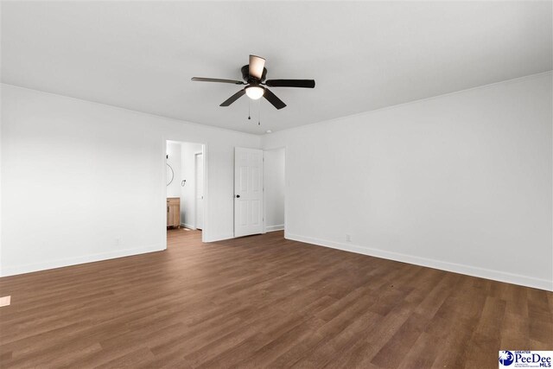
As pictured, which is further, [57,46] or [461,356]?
[57,46]

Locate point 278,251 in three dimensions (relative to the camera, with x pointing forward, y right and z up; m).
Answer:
(4.84, 0.04, -1.31)

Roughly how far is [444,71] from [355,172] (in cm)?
219

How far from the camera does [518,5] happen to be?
1925 mm

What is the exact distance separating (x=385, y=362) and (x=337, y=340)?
0.38 m

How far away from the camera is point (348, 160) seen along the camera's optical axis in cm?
492

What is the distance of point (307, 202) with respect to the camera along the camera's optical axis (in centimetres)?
562

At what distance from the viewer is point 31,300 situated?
2725 millimetres

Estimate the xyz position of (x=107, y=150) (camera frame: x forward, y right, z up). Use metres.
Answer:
(4.32, -2.96, 0.59)

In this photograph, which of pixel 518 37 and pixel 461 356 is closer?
pixel 461 356

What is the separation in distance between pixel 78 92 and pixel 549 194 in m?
6.54

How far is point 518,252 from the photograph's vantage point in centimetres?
320

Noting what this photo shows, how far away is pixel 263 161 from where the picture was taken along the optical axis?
6.71m

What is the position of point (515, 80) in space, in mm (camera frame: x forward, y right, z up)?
(3232, 3133, 1360)

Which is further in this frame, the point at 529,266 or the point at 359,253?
the point at 359,253

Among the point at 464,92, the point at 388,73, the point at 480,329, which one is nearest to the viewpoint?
the point at 480,329

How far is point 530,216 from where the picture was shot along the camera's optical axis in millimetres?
3135

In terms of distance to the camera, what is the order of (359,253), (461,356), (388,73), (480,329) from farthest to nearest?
(359,253), (388,73), (480,329), (461,356)

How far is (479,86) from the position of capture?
3.48m

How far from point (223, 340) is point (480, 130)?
13.6 ft

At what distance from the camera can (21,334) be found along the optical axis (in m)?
2.08

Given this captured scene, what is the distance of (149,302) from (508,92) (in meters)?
5.17

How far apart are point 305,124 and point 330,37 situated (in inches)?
129
